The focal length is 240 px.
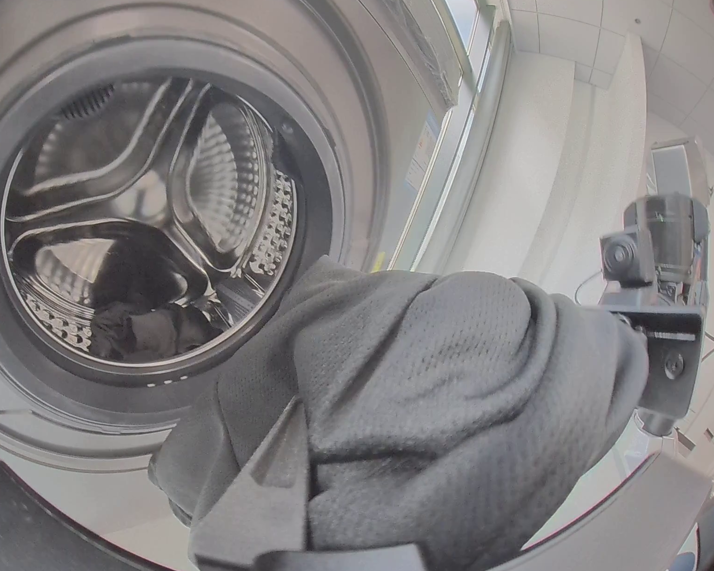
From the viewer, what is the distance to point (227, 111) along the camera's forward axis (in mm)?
332

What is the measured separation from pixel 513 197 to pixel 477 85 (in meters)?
1.06

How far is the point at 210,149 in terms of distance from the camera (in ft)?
1.12

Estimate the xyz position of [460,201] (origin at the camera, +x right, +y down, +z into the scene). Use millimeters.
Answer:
(917, -720, 1983)

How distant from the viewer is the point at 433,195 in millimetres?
1905

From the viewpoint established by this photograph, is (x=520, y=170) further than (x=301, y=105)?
Yes

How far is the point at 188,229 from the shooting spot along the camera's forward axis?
368 mm

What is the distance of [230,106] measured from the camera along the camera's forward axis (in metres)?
0.33

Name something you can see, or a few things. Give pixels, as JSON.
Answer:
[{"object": "cloth", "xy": [452, 395]}]

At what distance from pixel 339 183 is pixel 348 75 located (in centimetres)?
9.7

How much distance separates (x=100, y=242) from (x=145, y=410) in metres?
0.30

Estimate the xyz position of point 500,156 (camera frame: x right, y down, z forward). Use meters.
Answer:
(1.374, -1.160, 1.920)

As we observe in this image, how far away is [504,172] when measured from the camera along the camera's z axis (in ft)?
6.36

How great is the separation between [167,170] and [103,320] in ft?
0.86

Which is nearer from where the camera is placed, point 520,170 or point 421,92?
point 421,92

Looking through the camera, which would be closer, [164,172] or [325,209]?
[325,209]

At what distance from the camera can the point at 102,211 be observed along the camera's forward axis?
0.754ft

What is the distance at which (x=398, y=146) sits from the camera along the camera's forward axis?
0.815 ft
